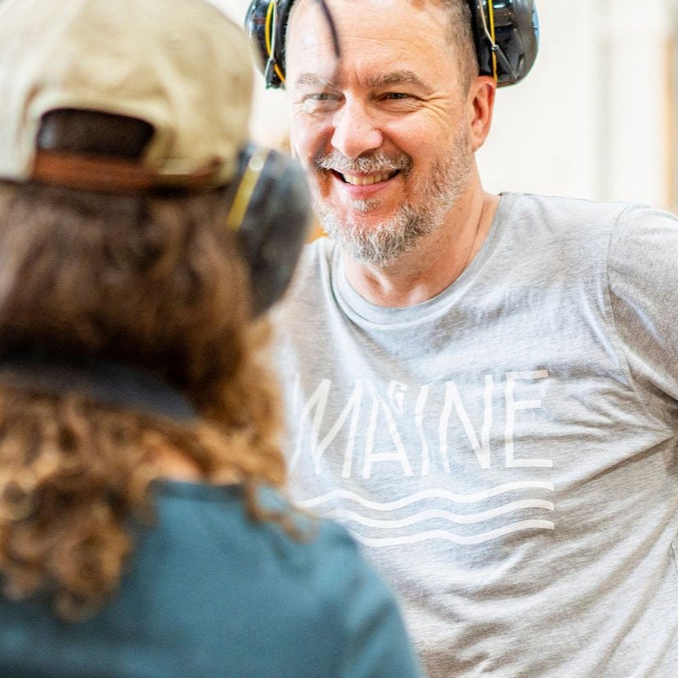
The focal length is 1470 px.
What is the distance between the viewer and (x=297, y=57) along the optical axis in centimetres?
174

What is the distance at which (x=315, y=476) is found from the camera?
1658mm

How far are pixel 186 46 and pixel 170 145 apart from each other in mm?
66

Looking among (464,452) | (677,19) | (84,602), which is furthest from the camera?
(677,19)

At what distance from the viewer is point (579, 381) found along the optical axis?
1.61m

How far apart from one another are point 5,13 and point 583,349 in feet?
2.87

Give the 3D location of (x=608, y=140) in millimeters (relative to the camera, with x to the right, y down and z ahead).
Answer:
(1030, -760, 5655)

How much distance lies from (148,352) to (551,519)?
77 centimetres

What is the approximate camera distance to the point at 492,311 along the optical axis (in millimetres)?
1659

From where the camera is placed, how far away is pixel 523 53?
1.79m

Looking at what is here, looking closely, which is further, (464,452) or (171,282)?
(464,452)

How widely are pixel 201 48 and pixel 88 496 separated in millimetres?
286

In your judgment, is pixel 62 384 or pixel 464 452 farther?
pixel 464 452

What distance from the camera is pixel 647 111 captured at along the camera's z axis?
5608 millimetres

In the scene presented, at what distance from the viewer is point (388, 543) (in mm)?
1585

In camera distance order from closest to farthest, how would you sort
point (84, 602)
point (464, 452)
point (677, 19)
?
point (84, 602), point (464, 452), point (677, 19)

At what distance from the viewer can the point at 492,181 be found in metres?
5.89

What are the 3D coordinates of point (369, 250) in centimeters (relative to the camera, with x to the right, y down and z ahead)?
(3, -10, 168)

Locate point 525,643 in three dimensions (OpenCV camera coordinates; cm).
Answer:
(19, 31, 154)

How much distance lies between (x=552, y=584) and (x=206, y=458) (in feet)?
2.43

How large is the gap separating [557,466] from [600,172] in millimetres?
4187

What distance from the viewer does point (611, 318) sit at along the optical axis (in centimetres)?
161

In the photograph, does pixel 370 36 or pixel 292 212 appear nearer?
pixel 292 212
